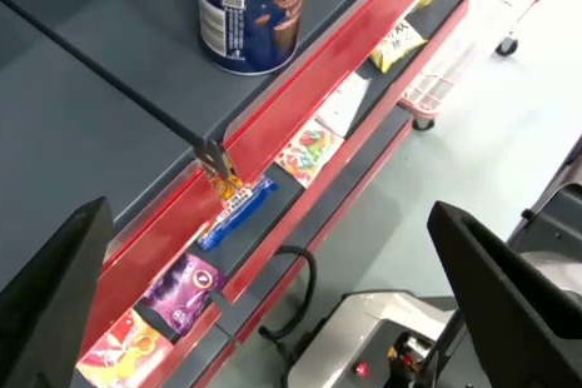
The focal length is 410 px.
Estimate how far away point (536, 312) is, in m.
0.089
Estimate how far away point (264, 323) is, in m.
1.104
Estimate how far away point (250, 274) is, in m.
0.671
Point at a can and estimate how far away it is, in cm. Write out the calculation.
Position in the image: (249, 26)
Endpoints: (202, 37), (297, 37)
Size in the image = 297 - 202 = 95 px
Physical size ~ 6.0 cm
Distance from the camera = focal length * physical size / size in the image = 410 * 6.0 / 95 = 25.9 cm
